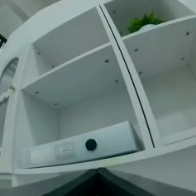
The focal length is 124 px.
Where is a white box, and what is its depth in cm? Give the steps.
Location: (79, 142)
Edges: (77, 136), (83, 162)
Size in the image = sqrt((83 - 77)^2 + (162 - 136)^2) = 27 px
Actual size ≈ 6.0 cm
Depth = focal length * actual size / size in the image = 124 * 6.0 / 27 = 27.6 cm
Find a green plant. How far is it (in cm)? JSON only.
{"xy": [145, 22], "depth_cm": 41.4}
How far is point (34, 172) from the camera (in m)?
0.295
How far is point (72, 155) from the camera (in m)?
0.267
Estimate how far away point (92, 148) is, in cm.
25.3
